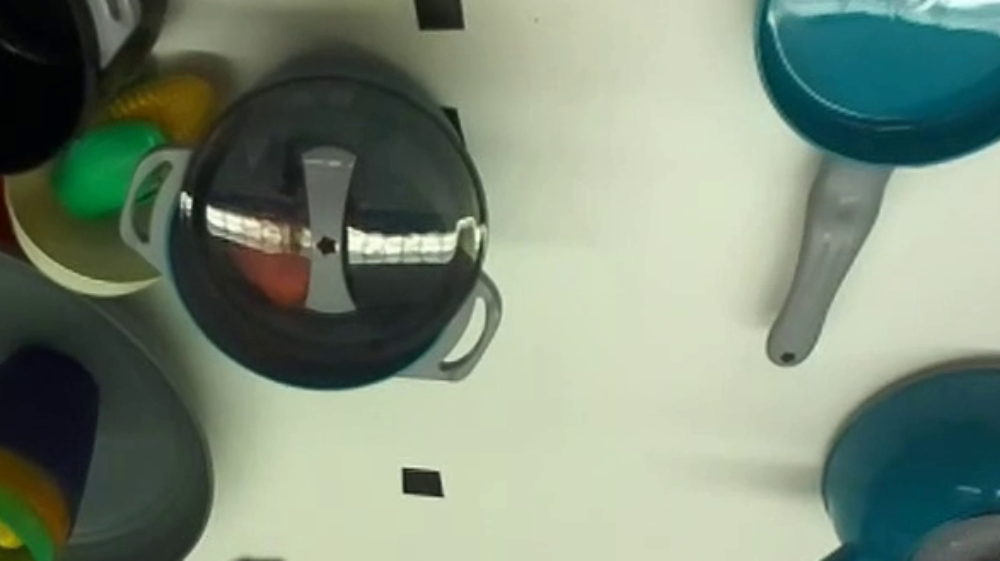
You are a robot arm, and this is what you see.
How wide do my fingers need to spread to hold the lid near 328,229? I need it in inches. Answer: Around 4.4 inches
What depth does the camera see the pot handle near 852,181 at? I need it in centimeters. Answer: Around 48.1 centimeters
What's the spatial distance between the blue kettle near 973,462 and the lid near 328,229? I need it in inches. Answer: Around 11.5 inches
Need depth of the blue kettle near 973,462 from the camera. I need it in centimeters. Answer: Around 52.6 centimeters
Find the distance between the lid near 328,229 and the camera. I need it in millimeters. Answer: Around 445 millimeters
